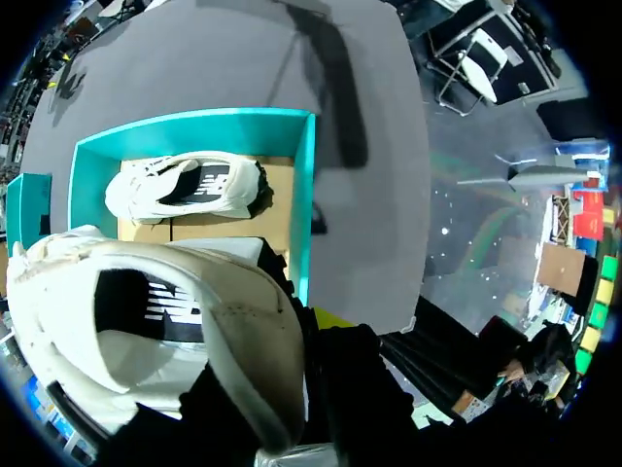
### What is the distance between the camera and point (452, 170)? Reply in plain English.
In camera coordinates, point (452, 170) has a depth of 124.5 cm.

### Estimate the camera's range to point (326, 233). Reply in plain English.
Point (326, 233) appears at a camera distance of 34.8 cm.

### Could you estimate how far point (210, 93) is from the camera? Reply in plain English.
The distance between the camera and point (210, 93) comes out to 29.3 cm.

